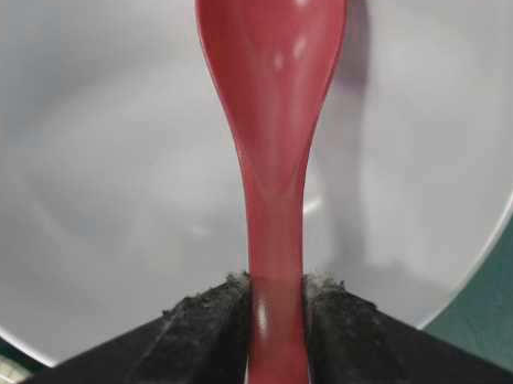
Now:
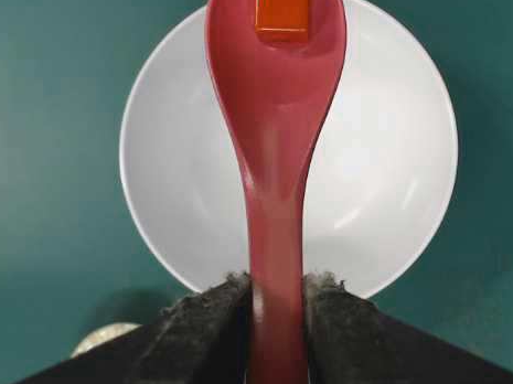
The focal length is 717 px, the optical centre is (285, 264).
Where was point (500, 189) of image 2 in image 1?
out of view
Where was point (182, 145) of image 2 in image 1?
[20, 38]
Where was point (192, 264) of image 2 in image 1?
[54, 279]
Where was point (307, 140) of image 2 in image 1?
moved
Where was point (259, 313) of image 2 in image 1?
moved
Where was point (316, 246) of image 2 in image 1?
hidden
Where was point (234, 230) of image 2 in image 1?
[140, 183]
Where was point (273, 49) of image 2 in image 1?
out of view
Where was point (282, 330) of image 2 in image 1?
moved
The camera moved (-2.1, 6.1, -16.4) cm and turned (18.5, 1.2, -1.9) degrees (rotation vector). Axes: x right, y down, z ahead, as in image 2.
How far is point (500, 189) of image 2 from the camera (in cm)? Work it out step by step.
Match in image 1: out of view, so can't triangulate
Estimated depth ≈ 38.3 cm
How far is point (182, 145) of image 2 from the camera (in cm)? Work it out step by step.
Match in image 1: (20, 38)
Lens distortion: small
Corrected for the turn = (20, 38) rotated by (-18.5, -1.2, 1.9) degrees = (20, 267)
Shift in x = 20 - 182 = -162 px
Pixels from centre = 20 - 285 = -265 px
Depth = (focal length · move right - pixels from centre · move ahead) / shift = (717 · (-2.1) - (-265) · (-16.4)) / (-162) = (-1505.7 - 4346) / (-162) = -5851.7 / (-162) = 36.1 cm
